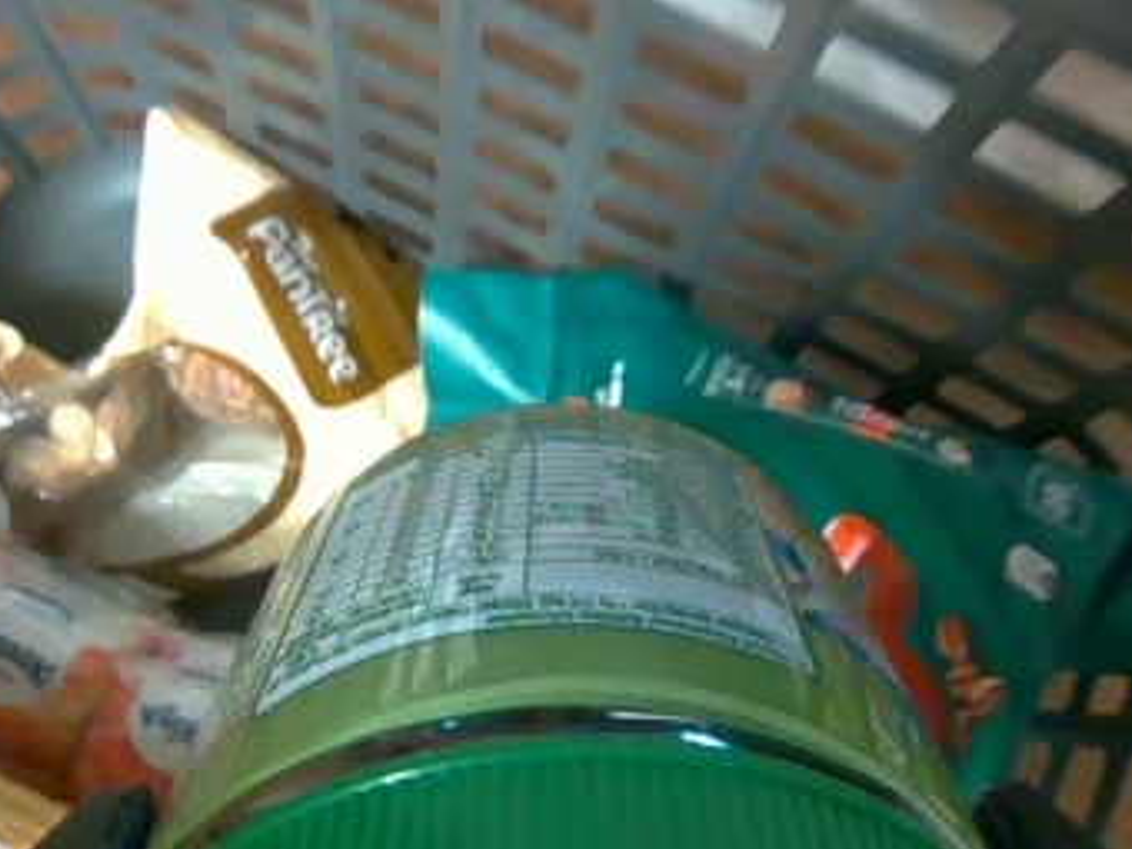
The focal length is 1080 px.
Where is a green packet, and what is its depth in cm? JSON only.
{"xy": [1010, 561], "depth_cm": 24.5}
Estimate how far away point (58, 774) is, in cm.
28.8
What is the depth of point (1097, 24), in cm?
18.0
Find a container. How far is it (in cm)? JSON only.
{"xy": [1053, 144], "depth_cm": 20.8}
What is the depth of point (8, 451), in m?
0.320
